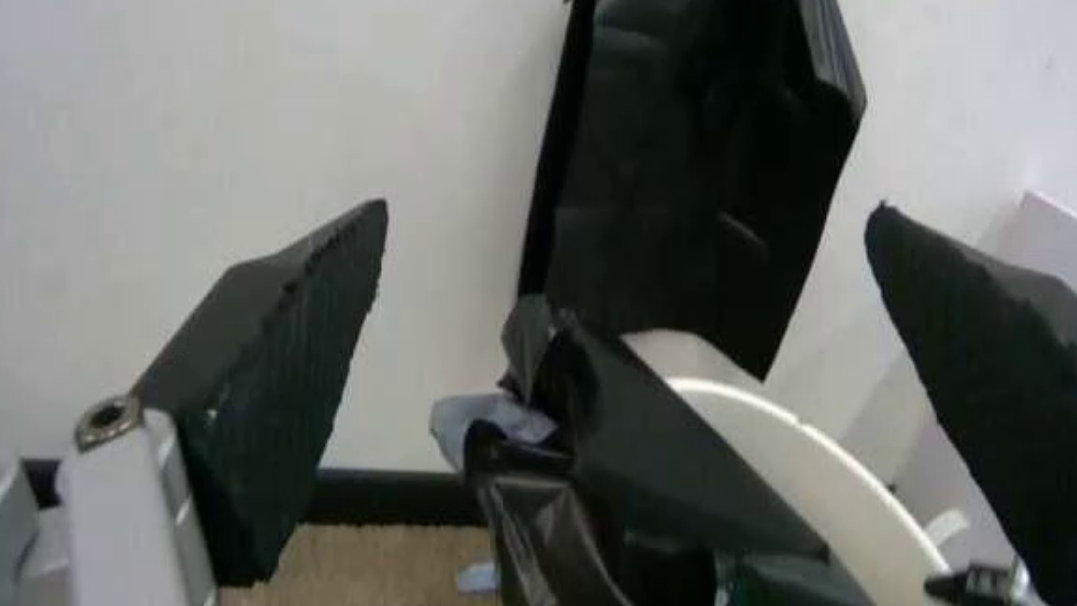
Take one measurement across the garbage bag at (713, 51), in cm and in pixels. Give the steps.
Actual size ≈ 26.4 cm
Opposite edges: (573, 7), (865, 100)
Apparent size = √((865 - 573)² + (100 - 7)²) = 306 px
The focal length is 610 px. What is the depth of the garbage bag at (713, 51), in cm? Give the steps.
Depth = focal length × actual size / apparent size = 610 × 26.4 / 306 = 52.6 cm
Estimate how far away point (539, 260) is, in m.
0.57
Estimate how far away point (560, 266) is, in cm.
55.7
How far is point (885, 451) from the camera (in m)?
0.87
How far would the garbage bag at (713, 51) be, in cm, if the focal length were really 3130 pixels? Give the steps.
Depth = focal length × actual size / apparent size = 3130 × 26.4 / 306 = 270.0 cm
